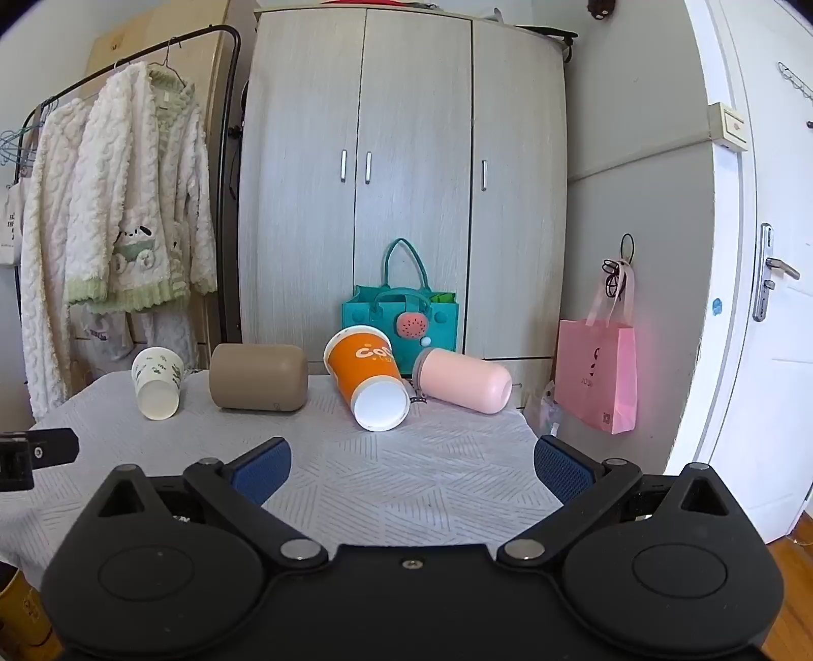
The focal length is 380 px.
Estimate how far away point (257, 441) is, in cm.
34.7
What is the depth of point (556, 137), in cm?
106.6
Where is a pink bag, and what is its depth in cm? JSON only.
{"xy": [597, 380], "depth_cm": 89.1}
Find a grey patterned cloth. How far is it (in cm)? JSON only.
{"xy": [452, 476], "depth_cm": 31.7}
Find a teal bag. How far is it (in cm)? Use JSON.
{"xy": [416, 320], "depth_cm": 93.7}
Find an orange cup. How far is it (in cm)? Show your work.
Position in the image: (360, 361)
Opposite edges: (341, 393), (395, 363)
Size in pixels = √((395 − 341)² + (393 − 363)²) = 62 px
Actual size ≈ 6.7 cm
Distance from the camera = focal length × actual size / size in pixels = 380 × 6.7 / 62 = 41.1 cm
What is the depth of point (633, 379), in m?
0.797
